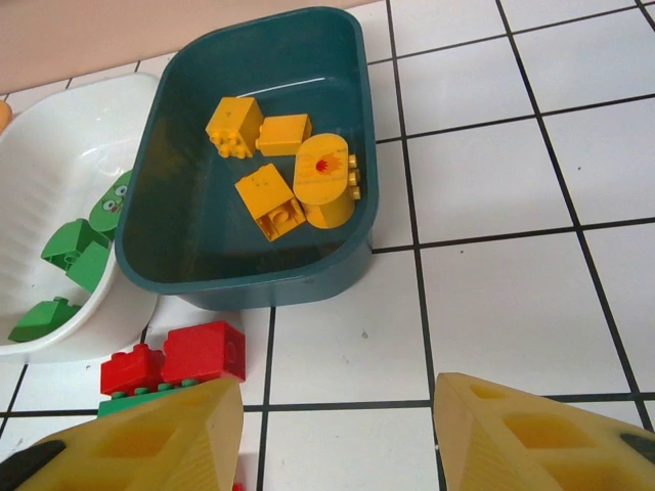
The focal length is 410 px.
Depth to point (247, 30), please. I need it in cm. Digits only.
33.4
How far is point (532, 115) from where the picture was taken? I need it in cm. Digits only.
30.1
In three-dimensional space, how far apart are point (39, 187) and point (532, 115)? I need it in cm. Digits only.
42.9
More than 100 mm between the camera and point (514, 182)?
yes
